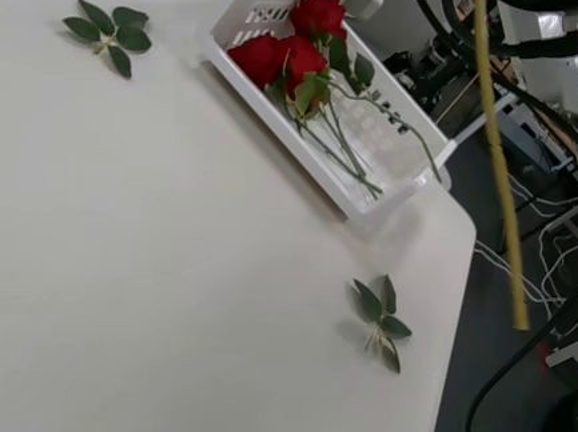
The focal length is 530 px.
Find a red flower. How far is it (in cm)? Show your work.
Position in the image: (317, 15)
Opposite edges: (291, 20), (343, 15)
Apparent span = √((343 − 291)² + (20 − 15)²) = 52 px
Actual span ≈ 8.3 cm
Distance = focal length × actual span / apparent span = 530 × 8.3 / 52 = 84.6 cm
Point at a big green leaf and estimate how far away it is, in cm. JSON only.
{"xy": [132, 39], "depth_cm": 65.5}
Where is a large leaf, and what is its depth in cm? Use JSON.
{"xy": [79, 27], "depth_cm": 59.6}
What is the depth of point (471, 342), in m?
2.35
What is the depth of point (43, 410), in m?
0.36
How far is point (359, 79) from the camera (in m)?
0.77
